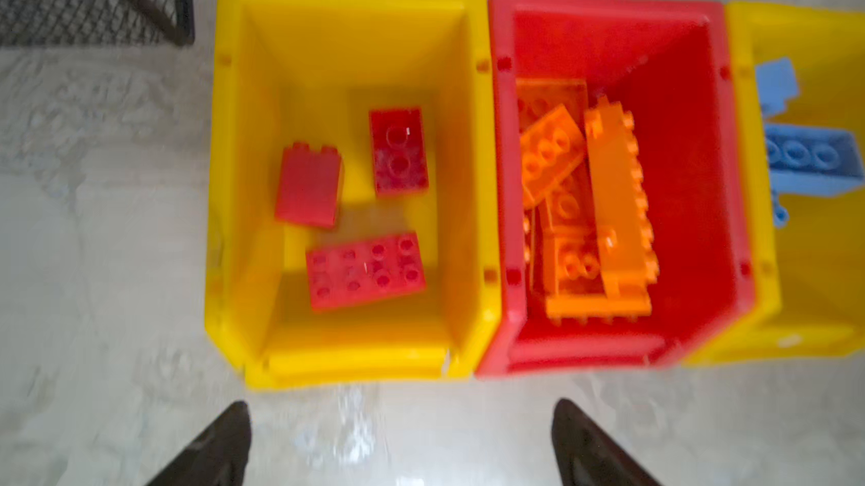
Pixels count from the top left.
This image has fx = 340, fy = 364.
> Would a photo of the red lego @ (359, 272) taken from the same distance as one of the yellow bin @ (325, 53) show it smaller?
yes
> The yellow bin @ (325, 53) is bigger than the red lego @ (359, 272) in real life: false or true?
true
